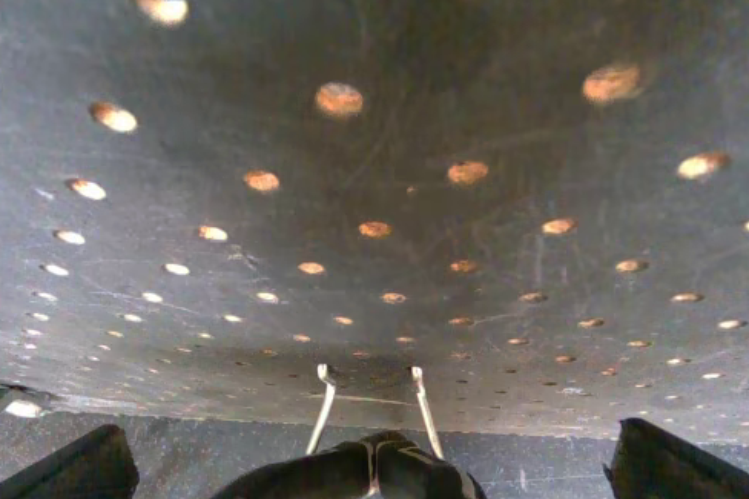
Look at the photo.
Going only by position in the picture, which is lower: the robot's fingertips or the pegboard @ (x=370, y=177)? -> the robot's fingertips
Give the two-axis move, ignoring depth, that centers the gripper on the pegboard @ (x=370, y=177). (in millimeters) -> 2 to the right, 58 up
